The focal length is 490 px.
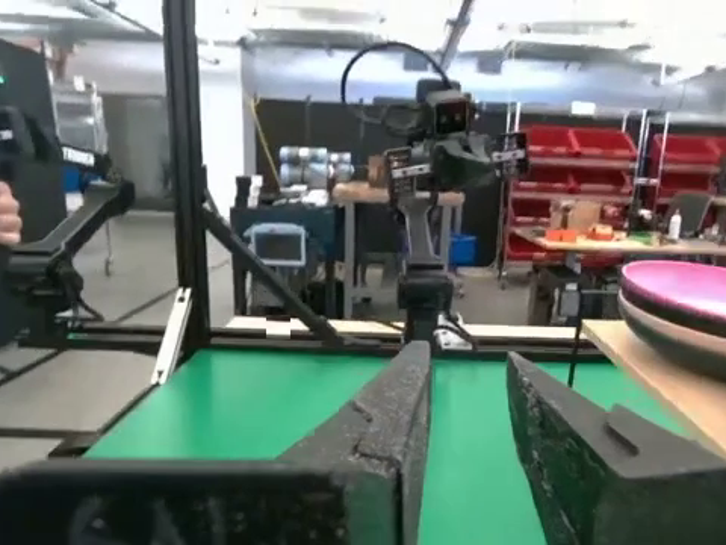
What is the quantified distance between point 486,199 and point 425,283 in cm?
369.8

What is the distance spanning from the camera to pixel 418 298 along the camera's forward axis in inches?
30.16

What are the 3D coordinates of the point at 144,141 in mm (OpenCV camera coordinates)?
(-2089, -1262, 4950)

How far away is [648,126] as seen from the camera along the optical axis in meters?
3.640

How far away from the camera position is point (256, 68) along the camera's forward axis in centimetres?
500.0

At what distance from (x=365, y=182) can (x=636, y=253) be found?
172.8 cm

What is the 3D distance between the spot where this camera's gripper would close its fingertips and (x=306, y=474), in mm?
76

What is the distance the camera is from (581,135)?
3.595 metres

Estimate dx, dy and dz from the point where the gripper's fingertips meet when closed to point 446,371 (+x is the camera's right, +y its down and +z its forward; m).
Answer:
(0.101, 0.125, 0.597)

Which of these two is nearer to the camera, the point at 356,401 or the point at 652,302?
the point at 356,401

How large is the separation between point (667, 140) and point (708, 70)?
1.431 m

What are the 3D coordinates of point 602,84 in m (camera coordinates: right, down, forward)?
(2.315, -1.823, 4.507)

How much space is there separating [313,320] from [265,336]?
0.100 m

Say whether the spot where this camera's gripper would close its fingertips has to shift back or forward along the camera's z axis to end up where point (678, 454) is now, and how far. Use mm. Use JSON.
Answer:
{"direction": "back", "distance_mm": 52}

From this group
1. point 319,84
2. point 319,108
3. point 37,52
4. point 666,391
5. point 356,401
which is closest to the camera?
point 356,401

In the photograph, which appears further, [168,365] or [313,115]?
[313,115]

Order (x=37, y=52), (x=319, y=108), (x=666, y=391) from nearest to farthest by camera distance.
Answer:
1. (x=666, y=391)
2. (x=37, y=52)
3. (x=319, y=108)

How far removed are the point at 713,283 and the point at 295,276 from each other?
8.458 ft

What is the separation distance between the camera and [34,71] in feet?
10.173

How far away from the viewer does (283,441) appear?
534mm

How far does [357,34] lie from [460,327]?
4704 millimetres

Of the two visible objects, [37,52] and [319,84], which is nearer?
[37,52]

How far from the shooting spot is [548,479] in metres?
0.077

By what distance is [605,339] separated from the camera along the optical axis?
437mm

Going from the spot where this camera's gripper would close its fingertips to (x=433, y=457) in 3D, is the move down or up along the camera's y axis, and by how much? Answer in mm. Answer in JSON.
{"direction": "down", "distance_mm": 172}

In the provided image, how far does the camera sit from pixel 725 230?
313.5 centimetres

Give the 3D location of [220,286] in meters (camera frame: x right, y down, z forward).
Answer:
(-0.965, 0.099, 3.467)
